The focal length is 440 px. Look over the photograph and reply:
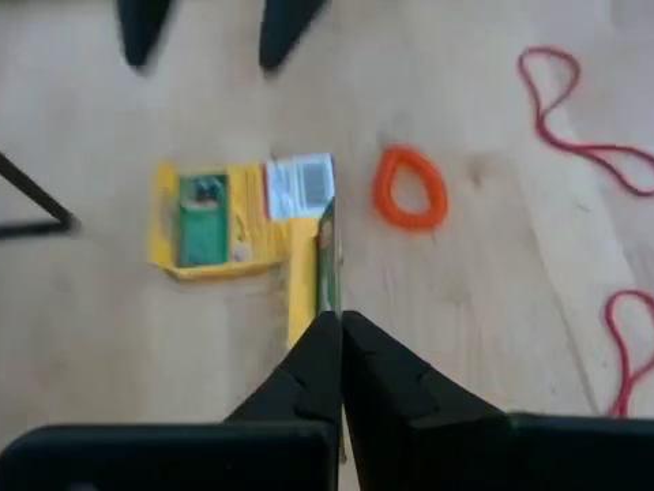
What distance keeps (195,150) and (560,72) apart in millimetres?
265

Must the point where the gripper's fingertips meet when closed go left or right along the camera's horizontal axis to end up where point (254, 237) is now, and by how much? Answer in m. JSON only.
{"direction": "left", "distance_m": 0.046}

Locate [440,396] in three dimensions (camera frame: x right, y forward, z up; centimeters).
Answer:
(1.6, 6.5, -2.2)

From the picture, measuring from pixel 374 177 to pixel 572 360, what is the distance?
15.5cm

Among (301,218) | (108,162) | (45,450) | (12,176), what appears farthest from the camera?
(108,162)

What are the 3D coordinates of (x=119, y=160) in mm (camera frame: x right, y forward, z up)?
(-144, 294, 59)

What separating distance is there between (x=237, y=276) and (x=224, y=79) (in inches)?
6.08

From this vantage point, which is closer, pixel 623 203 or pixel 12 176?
pixel 12 176

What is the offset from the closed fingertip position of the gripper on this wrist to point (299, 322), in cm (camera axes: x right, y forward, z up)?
(-1.8, 13.8, -2.3)

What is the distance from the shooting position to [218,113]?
1.019 ft

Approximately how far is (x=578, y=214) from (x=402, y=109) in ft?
0.43

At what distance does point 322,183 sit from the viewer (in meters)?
0.28

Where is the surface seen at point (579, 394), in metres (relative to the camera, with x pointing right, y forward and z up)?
(0.133, 0.242, -0.079)

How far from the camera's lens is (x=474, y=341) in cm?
25.1

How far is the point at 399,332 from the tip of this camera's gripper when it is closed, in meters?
0.15

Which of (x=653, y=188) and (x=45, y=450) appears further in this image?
(x=653, y=188)

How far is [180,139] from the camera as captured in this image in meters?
0.30

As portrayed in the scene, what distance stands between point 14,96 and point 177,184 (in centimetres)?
16.4

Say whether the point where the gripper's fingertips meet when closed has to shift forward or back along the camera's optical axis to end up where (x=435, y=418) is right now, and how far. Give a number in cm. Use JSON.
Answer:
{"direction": "back", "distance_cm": 5.1}

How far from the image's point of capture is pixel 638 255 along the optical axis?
274mm

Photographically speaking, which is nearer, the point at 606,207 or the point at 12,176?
the point at 12,176

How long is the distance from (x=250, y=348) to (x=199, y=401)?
3.9cm

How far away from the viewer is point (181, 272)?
0.25 metres

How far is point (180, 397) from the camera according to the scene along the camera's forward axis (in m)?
0.24

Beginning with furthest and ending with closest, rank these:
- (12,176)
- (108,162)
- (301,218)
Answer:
1. (108,162)
2. (301,218)
3. (12,176)

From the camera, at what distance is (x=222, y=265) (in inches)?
10.04

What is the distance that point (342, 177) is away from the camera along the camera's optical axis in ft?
0.96
